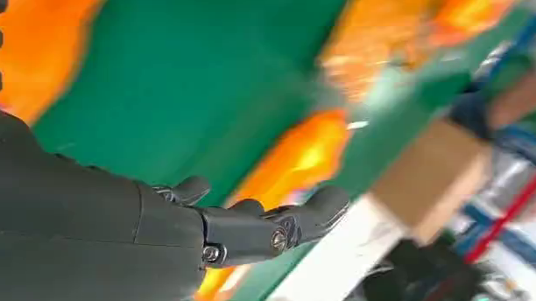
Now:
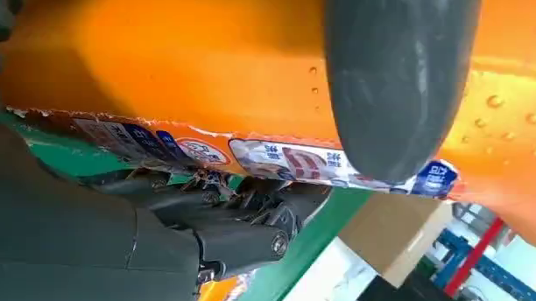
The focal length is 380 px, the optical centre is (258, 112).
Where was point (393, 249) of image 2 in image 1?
[425, 204]
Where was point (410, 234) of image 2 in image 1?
[443, 190]
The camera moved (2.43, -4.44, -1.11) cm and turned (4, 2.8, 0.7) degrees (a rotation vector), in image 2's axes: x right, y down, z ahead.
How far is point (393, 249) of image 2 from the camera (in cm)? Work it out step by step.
Match in image 1: (425, 204)
Lens distortion: small
Without the rotation = (425, 204) rotated by (-4, -2.8, -0.7) degrees = (408, 228)
Parallax in y = 228 - 249 = -21 px
Pixels from centre = 228 - 112 = 116 px
Depth = (focal length × move down - pixels from centre × move ahead) / parallax = (380 × (-4.44) - 116 × (-1.11)) / (-21) = (-1687.2 - (-128.76)) / (-21) = -1558.44 / (-21) = 74.2 cm
